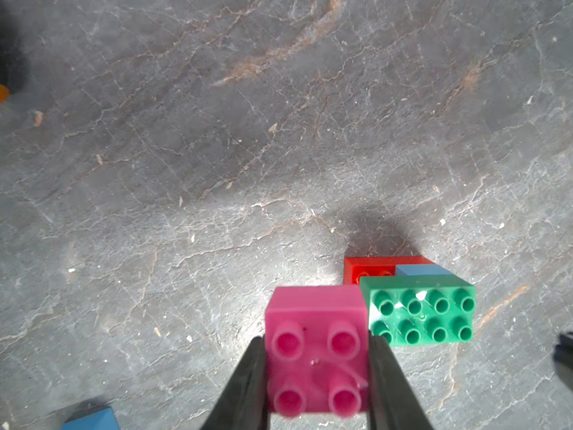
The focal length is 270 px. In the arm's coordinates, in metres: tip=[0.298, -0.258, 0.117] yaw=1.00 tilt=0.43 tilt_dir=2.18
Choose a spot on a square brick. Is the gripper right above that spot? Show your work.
Square brick: at (317, 316)
Where the gripper would land: (314, 357)
Offset right in the picture: about -0.001 m
Offset up in the picture: about 0.020 m
Picture right, in the arm's axes = (cos(yaw), sin(yaw)) = (cos(1.00), sin(1.00)) = (0.540, 0.841)
Picture up, in the arm's axes = (-sin(yaw), cos(yaw)) = (-0.841, 0.540)
Move = offset right * picture right + offset up * picture up = -0.001 * (0.540, 0.841) + 0.020 * (-0.841, 0.540) = (-0.017, 0.010) m
New position = tip + move = (0.298, -0.258) + (-0.017, 0.010) = (0.281, -0.248) m
Length of the move = sqrt((-0.017)^2 + 0.010^2) = 0.01972 m
Lined up (within 0.02 m)? 0.01972 < 0.02, so yes
